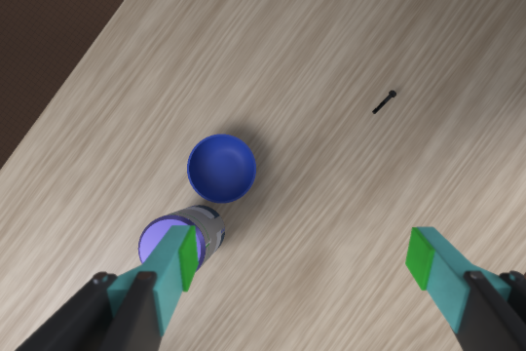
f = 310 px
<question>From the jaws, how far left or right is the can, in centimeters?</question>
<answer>left by 11.0</answer>
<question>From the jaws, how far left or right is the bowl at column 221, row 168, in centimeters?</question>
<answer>left by 9.4</answer>
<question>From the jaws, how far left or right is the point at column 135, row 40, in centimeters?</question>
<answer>left by 21.4</answer>
